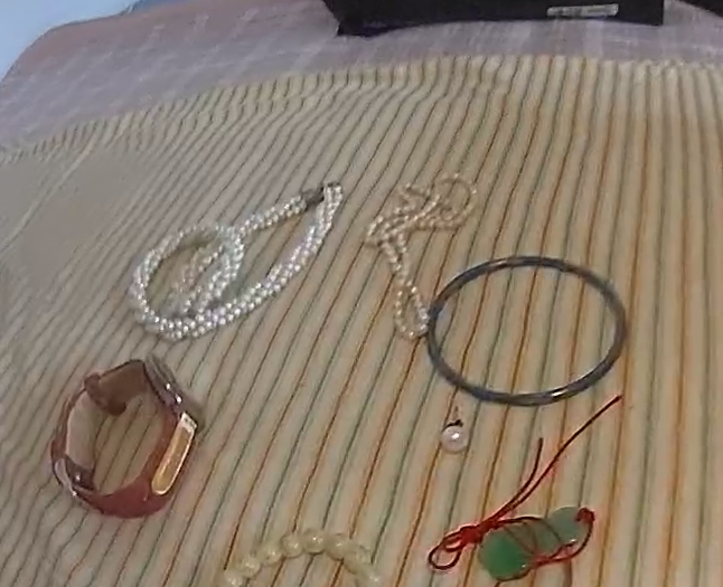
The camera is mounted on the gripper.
Guess how far the point at x=709, y=253 is from the lens. Round it. Say it as you would aloud. twenty-five centimetres
Guess how far the point at x=626, y=503 is from the lens. Round it. Say it as you would aloud. eighteen centimetres
Guess how far the point at x=403, y=488 is from the lens. Round it. Say it as you would aloud. twenty centimetres
